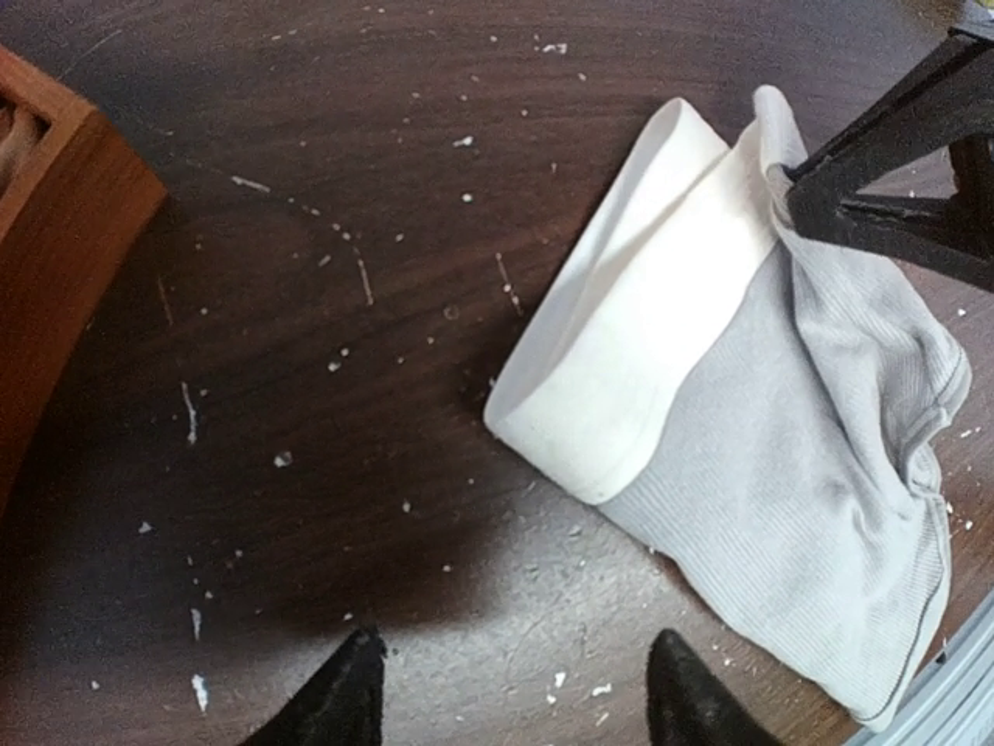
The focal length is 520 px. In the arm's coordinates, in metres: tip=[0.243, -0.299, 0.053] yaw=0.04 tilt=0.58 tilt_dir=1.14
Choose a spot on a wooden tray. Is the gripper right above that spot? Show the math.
Wooden tray: at (84, 195)
Where the gripper would land: (472, 591)
Offset right in the picture ≈ -0.094 m
Offset up in the picture ≈ 0.093 m
Picture right, in the arm's axes = (cos(yaw), sin(yaw)) = (cos(0.04), sin(0.04)) = (0.999, 0.040)
Picture up, in the arm's axes = (-sin(yaw), cos(yaw)) = (-0.040, 0.999)
Move = offset right × picture right + offset up × picture up = -0.094 × (0.999, 0.040) + 0.093 × (-0.040, 0.999) = (-0.098, 0.089) m
Goal = tip + move = (0.243, -0.299) + (-0.098, 0.089) = (0.145, -0.210) m
Length of the move = √((-0.098)² + 0.089²) = 0.132 m
Lined up (within 0.02 m)? 0.132 ≥ 0.02, so no
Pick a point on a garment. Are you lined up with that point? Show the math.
Garment: at (736, 384)
Where the gripper would land: (472, 591)
Offset right in the picture ≈ 0.079 m
Offset up in the picture ≈ 0.057 m
Picture right, in the arm's axes = (cos(yaw), sin(yaw)) = (cos(0.04), sin(0.04)) = (0.999, 0.040)
Picture up, in the arm's axes = (-sin(yaw), cos(yaw)) = (-0.040, 0.999)
Move = offset right × picture right + offset up × picture up = 0.079 × (0.999, 0.040) + 0.057 × (-0.040, 0.999) = (0.077, 0.060) m
Goal = tip + move = (0.243, -0.299) + (0.077, 0.060) = (0.320, -0.239) m
Length of the move = √(0.077² + 0.060²) = 0.098 m
Lined up (within 0.02 m)? 0.098 ≥ 0.02, so no
